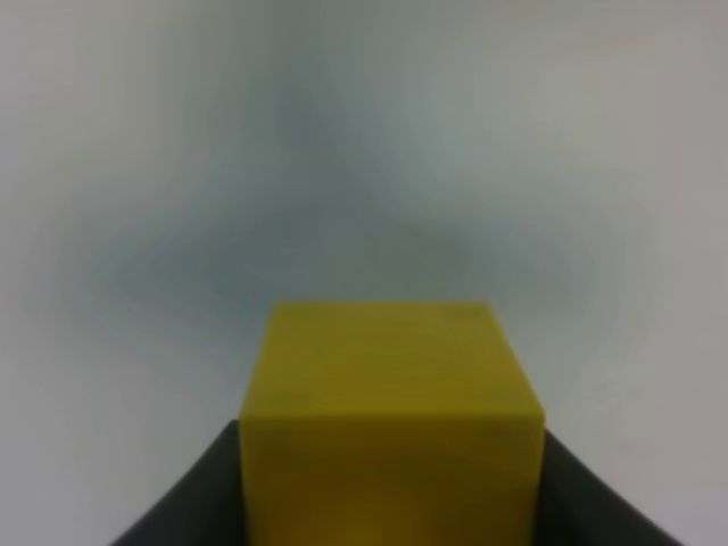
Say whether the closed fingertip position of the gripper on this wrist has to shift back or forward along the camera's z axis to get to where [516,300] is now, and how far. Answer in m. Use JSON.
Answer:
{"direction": "forward", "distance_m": 0.088}

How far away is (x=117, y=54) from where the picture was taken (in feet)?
0.644

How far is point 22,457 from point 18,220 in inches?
3.05

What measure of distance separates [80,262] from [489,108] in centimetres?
13.0

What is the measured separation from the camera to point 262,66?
7.74 inches

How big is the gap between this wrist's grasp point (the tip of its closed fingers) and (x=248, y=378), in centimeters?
10.3

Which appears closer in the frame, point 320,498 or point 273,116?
point 320,498

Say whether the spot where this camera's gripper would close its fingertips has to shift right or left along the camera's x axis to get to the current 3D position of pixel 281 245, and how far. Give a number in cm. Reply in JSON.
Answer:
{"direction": "left", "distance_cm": 3.0}

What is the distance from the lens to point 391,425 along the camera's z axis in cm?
10.0

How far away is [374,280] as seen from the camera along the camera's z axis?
0.211 m

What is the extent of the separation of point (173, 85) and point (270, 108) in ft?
0.092

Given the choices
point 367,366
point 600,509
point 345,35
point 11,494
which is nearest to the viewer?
point 600,509

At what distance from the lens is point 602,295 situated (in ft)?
0.691

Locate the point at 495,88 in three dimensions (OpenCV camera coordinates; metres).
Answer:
(0.036, -0.054, 0.197)

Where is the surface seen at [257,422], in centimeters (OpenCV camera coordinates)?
(-1.6, 2.1, 9.8)

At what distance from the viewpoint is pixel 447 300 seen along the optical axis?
0.694ft

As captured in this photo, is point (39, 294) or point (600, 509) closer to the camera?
point (600, 509)

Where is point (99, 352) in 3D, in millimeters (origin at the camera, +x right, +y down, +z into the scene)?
(-84, 23, 216)

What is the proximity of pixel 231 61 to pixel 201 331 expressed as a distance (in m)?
0.081

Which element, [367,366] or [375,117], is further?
[375,117]

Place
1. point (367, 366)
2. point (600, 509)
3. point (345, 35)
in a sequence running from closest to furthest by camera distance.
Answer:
point (600, 509) → point (367, 366) → point (345, 35)

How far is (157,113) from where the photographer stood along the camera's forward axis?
200mm

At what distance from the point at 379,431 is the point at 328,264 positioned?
114 millimetres

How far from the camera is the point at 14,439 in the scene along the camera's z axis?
223 millimetres

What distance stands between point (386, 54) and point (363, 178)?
0.116 ft

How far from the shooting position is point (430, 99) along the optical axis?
198 millimetres

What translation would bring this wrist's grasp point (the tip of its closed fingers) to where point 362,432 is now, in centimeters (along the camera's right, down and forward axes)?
(-0.5, -0.8, -2.4)
